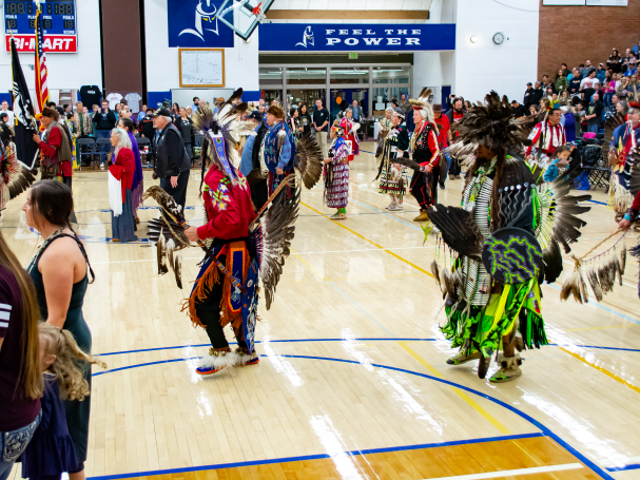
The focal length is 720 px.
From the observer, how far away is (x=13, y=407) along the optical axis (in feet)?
6.71

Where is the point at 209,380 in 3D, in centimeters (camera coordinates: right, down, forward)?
(-65, 83, 424)

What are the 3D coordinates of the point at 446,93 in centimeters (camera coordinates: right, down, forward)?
(377, -438, 2187)

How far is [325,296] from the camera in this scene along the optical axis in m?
6.05

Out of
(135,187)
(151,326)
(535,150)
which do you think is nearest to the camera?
(151,326)

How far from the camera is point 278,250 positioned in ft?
13.8

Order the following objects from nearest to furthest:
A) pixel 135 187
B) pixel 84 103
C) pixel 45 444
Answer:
pixel 45 444, pixel 135 187, pixel 84 103

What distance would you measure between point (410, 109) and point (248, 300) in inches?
558

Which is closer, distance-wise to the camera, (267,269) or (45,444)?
(45,444)

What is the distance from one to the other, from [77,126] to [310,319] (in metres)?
11.7

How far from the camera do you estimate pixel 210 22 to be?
63.7 feet

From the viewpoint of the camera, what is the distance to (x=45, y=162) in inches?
336

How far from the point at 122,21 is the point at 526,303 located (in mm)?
17446

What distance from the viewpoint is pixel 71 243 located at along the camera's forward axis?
2.49 meters

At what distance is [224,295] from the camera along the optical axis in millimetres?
4071

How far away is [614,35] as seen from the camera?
22.0m

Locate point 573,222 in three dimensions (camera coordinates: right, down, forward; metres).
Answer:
(1.45, -0.10, 4.25)

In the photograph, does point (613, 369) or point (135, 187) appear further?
point (135, 187)

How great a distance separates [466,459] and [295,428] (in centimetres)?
84

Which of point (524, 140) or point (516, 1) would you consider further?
point (516, 1)

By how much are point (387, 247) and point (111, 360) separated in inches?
164

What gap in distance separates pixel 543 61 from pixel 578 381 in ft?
63.9

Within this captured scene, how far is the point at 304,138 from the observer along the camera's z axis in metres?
7.89
